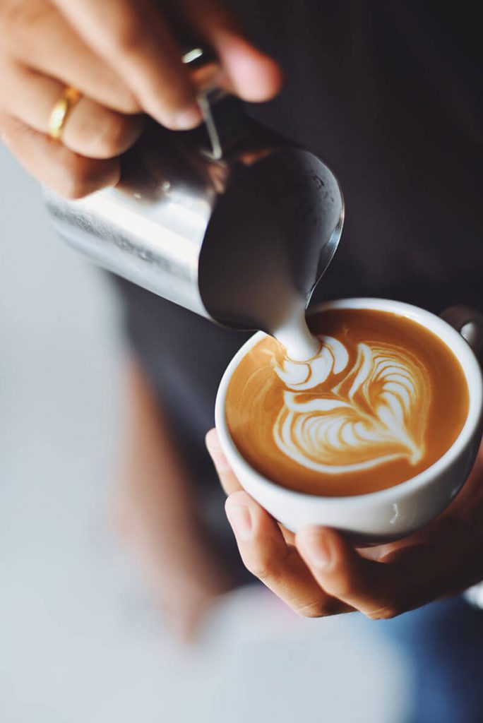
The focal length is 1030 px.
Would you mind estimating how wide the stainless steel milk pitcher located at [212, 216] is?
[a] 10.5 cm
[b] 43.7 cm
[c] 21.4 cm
a
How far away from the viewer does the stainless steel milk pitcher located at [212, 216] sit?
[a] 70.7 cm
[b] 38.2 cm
b
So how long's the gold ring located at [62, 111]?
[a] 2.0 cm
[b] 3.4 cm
a
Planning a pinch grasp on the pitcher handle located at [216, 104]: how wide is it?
1.4 cm
